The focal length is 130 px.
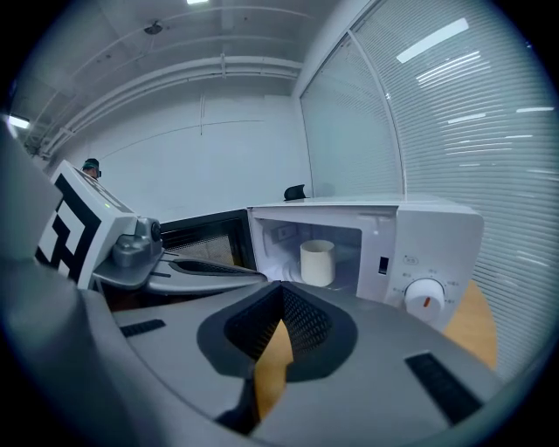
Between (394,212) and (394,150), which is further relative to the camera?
(394,150)

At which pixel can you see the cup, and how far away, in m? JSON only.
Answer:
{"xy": [317, 261], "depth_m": 0.279}

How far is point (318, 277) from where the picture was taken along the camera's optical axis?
285 mm

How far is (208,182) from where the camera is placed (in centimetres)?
156.6

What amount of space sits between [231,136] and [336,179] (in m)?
1.50

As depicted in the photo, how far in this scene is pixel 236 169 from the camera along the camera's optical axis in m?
1.64

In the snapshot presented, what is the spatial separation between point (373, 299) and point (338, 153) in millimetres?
1277

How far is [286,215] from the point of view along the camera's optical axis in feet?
0.85

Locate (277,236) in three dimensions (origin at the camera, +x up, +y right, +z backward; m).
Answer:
(-0.057, -0.013, -0.470)

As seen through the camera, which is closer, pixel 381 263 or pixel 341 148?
pixel 381 263

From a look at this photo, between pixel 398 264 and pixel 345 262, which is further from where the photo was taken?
pixel 345 262

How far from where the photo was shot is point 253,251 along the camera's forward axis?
0.39 m

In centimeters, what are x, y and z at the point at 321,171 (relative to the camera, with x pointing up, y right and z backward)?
(55.1, 46.1, -140.7)

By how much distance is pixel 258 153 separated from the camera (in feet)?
5.56

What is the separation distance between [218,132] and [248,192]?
0.97 meters

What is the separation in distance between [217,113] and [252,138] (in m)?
0.68

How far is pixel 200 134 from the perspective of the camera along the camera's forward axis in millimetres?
1475

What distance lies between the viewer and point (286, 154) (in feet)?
5.83
